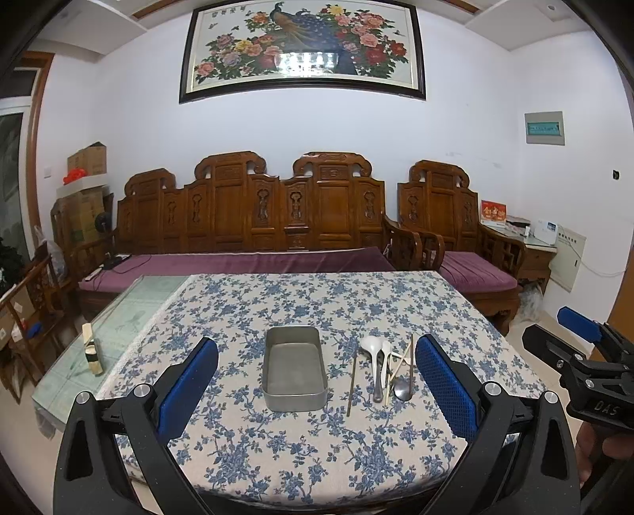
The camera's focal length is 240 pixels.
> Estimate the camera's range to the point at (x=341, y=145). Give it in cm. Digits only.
150.3
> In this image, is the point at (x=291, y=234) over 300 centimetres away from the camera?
no
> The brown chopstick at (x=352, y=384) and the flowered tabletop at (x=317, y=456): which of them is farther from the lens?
brown chopstick
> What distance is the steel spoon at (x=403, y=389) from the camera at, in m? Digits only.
0.447
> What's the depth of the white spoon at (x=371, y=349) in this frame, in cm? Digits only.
52.9
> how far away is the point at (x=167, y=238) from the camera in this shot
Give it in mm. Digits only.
1562
